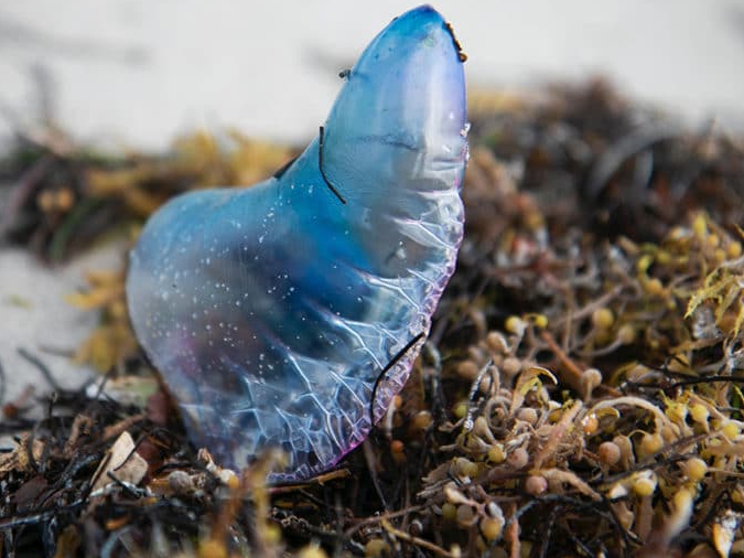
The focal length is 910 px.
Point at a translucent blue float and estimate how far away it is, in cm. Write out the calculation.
Location: (313, 267)
Edge pixels: (202, 447), (455, 43)
Size in the image = √((455 - 202)² + (447 - 43)²) = 477 px
Actual size ≈ 10.0 cm
Depth = focal length · actual size / size in the image = 910 · 10.0 / 477 = 19.1 cm
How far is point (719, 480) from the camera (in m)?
0.18
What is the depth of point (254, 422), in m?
0.20
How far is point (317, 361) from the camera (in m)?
0.19
